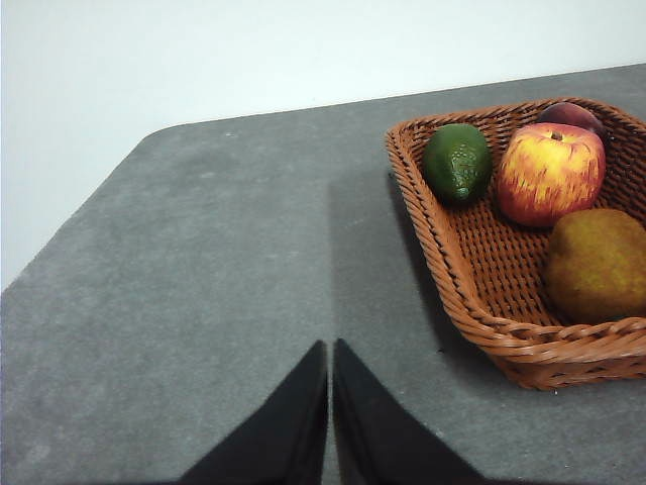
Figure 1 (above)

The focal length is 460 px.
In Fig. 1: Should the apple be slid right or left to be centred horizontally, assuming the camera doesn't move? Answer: left
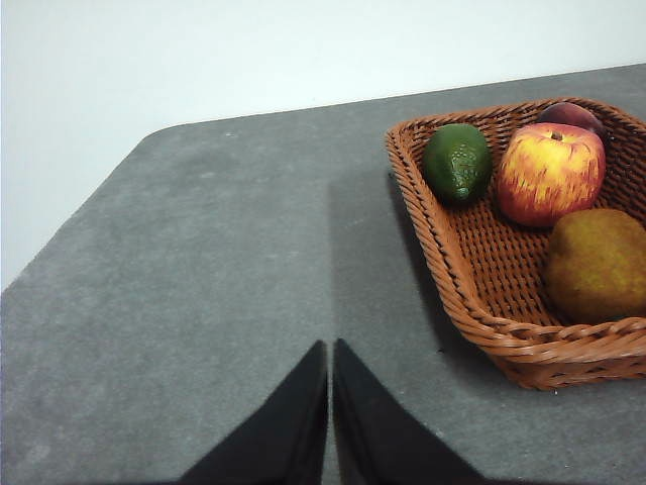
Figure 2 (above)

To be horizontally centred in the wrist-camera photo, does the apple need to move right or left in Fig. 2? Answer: left
